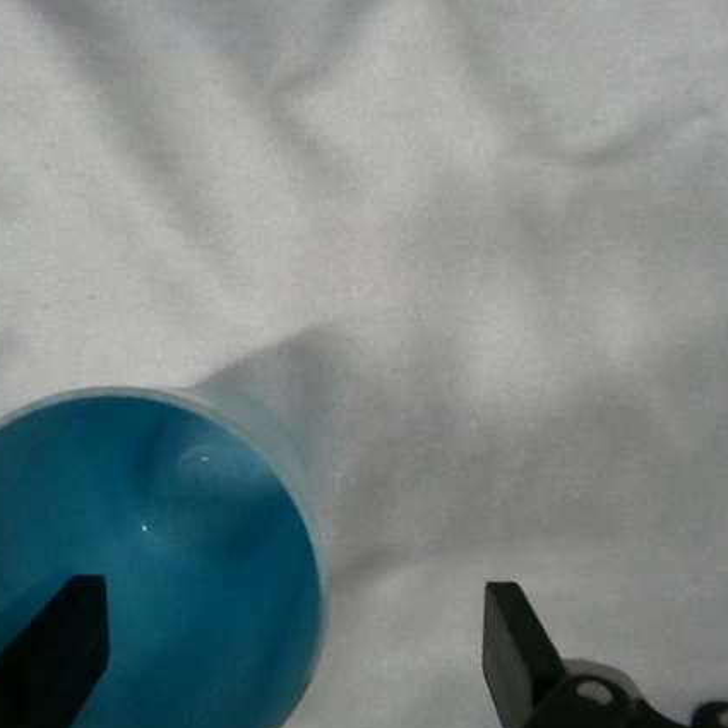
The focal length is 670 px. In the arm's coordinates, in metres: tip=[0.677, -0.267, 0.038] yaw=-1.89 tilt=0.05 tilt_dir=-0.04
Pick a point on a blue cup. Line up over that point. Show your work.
Blue cup: pixel (119, 569)
Spot straight below the gripper: (303, 572)
Error right in the image ~ -0.050 m
Error up in the image ~ 0.006 m
Image right, in the arm's axes = (cos(yaw), sin(yaw)) = (cos(-1.89), sin(-1.89)) = (-0.314, -0.949)
Image up, in the arm's axes = (-sin(yaw), cos(yaw)) = (0.949, -0.314)
Move = error right * image right + error up * image up = -0.050 * (-0.314, -0.949) + 0.006 * (0.949, -0.314) = (0.021, 0.046) m
Goal = tip + move = (0.677, -0.267) + (0.021, 0.046) = (0.698, -0.221) m
Distance to move = sqrt(0.021**2 + 0.046**2) = 0.051 m
Lined up to begin with (within 0.02 m)? 0.051 >= 0.02, so no
